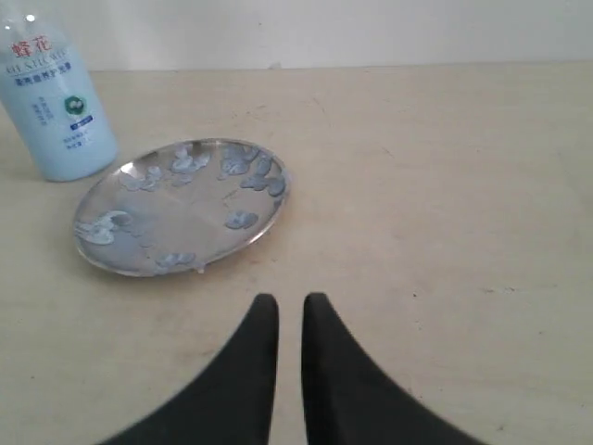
the plate at (182, 207) distance from viewpoint - 44 cm.
point-to-point distance the spot at pixel (167, 139)–the bottle at (58, 101) - 13 cm.
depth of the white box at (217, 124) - Not in view.
